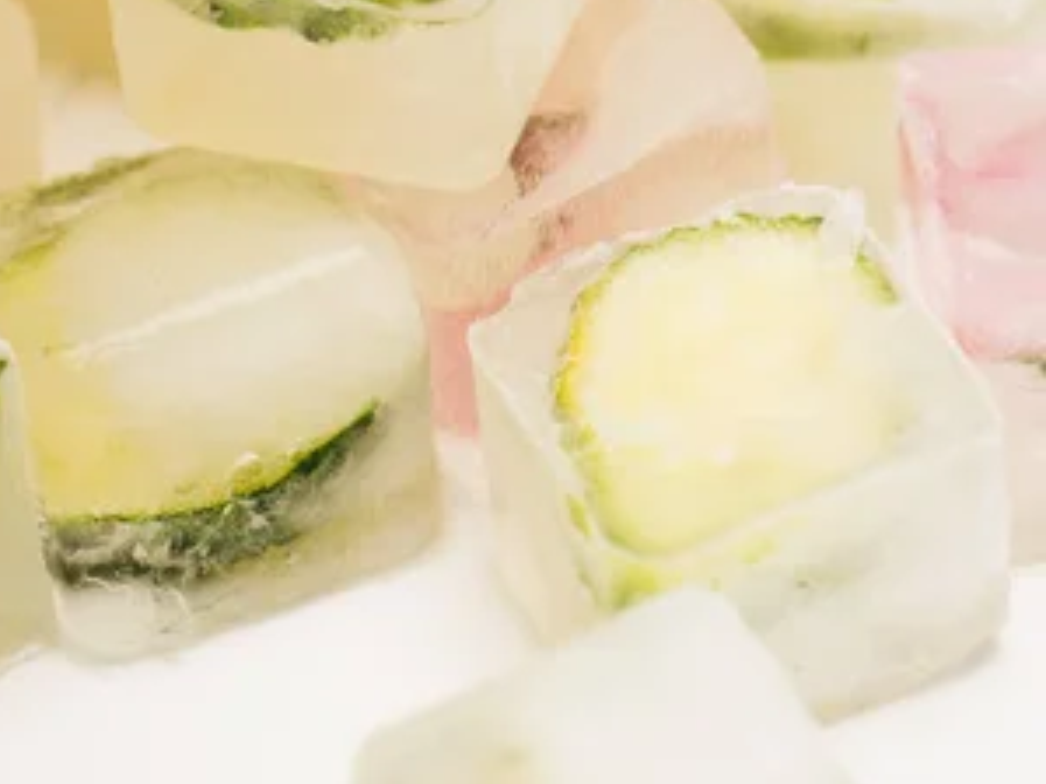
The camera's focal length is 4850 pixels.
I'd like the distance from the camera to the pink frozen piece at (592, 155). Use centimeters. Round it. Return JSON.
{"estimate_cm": 30}

